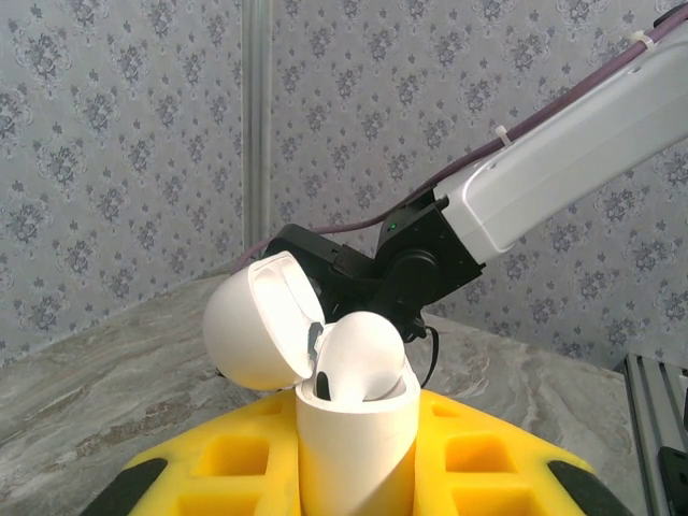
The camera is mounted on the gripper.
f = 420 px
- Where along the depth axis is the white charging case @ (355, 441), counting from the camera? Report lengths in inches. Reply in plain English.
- The range from the camera to the white charging case @ (355, 441) is 2.5 inches.
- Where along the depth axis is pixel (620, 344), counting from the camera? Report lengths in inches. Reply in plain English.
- The range from the camera to pixel (620, 344) is 26.3 inches.
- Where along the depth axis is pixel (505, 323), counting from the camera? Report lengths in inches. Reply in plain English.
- The range from the camera to pixel (505, 323) is 29.3 inches.
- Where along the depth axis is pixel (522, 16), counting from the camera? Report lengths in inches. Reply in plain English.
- The range from the camera to pixel (522, 16) is 23.6 inches.
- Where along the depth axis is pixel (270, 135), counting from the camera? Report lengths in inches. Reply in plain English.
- The range from the camera to pixel (270, 135) is 33.6 inches.
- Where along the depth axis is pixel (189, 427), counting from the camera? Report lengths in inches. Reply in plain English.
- The range from the camera to pixel (189, 427) is 17.9 inches.
